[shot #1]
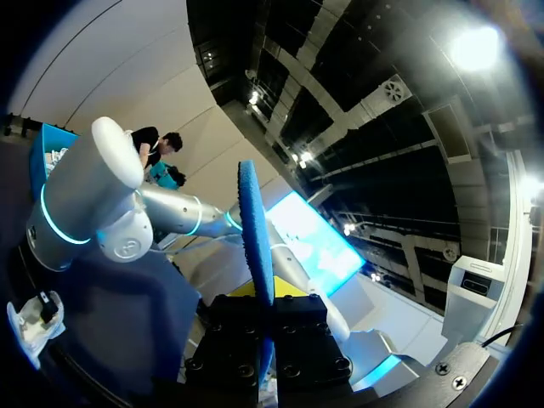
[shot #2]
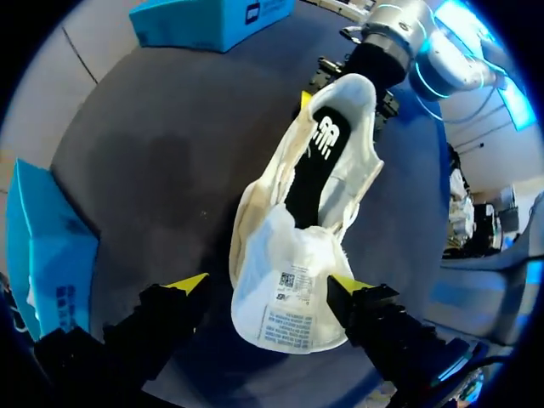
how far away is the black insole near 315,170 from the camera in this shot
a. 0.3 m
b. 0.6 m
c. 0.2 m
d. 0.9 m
c.
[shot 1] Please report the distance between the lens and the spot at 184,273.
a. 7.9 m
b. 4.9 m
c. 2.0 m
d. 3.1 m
c.
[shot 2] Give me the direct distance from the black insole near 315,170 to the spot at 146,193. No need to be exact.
0.2 m
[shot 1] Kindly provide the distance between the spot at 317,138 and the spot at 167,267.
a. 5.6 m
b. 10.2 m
a.
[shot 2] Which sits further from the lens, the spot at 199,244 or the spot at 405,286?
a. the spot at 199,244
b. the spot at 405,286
b.
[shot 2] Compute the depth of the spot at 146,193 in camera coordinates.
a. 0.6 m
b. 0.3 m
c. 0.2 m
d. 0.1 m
c.
